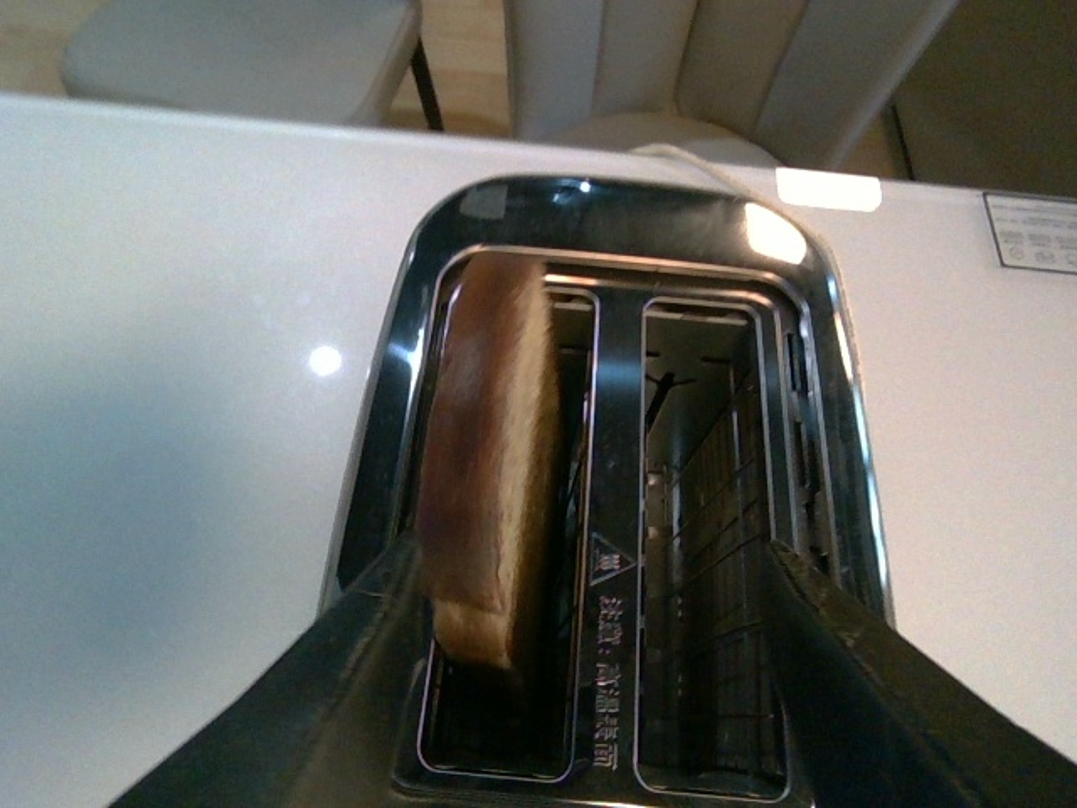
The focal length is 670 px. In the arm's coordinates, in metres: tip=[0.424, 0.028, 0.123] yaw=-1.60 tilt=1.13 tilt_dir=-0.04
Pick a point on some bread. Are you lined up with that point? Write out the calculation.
Bread: pixel (488, 487)
Spot straight below the gripper: (553, 690)
Error right in the image: about -0.018 m
Error up in the image: about 0.032 m
Image right, in the arm's axes = (cos(yaw), sin(yaw)) = (cos(-1.60), sin(-1.60)) = (-0.029, -1.000)
Image up, in the arm's axes = (-sin(yaw), cos(yaw)) = (1.000, -0.029)
Move = error right * image right + error up * image up = -0.018 * (-0.029, -1.000) + 0.032 * (1.000, -0.029) = (0.033, 0.017) m
Goal = tip + move = (0.424, 0.028) + (0.033, 0.017) = (0.457, 0.045) m
Length of the move = sqrt(0.033^2 + 0.017^2) = 0.037 m
Lined up (within 0.02 m)? 0.037 >= 0.02, so no
